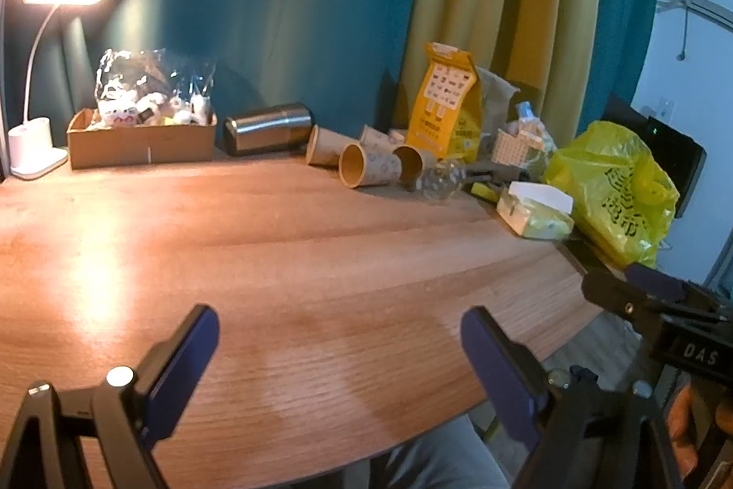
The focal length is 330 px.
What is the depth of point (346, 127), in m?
0.72
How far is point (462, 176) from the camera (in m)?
0.53
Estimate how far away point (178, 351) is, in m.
0.08
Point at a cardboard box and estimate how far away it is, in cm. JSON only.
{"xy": [140, 140], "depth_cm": 43.1}
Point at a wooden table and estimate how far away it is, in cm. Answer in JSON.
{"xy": [285, 261], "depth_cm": 33.4}
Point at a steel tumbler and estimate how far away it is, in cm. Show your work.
Position in the image: (268, 136)
Edge pixels: (265, 108), (271, 152)
Size in pixels = sqrt((271 - 265)**2 + (152 - 108)**2) = 44 px
Actual size ~ 7.9 cm
Depth = focal length * actual size / size in pixels = 330 * 7.9 / 44 = 59.2 cm
